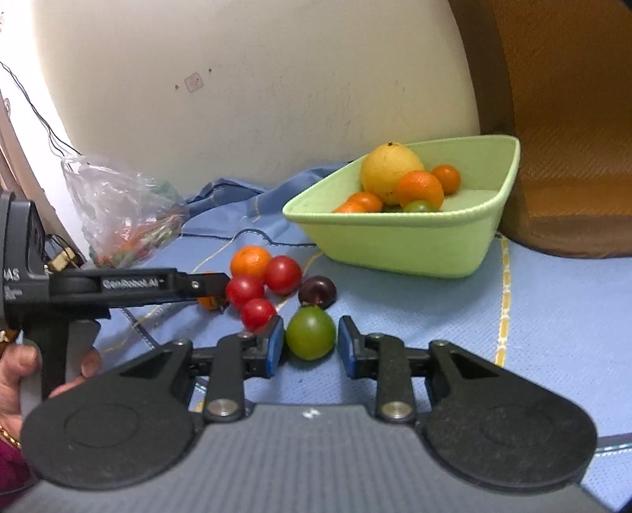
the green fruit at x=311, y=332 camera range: 15.5cm.
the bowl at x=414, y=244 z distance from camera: 16.1cm.
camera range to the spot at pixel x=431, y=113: 26.2cm.
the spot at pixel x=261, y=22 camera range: 25.8cm.
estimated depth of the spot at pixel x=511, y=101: 19.7cm.
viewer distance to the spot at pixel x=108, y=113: 45.5cm.
